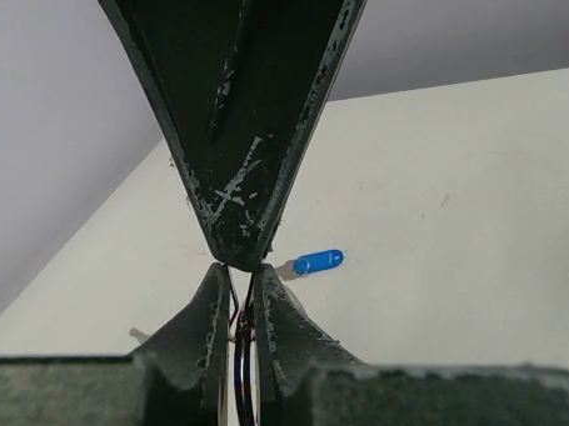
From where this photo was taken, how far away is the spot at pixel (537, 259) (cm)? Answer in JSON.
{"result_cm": 37.1}

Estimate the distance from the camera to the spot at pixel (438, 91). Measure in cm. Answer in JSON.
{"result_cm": 59.6}

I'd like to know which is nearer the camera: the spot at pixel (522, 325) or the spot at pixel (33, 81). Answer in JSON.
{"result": "spot at pixel (522, 325)"}

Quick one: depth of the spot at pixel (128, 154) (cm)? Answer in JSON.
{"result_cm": 83.8}

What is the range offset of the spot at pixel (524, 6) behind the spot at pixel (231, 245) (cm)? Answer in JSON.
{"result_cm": 42.6}

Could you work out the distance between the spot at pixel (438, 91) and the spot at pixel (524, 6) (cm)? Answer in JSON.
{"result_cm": 12.4}

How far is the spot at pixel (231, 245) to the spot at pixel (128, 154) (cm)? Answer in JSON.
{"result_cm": 76.1}

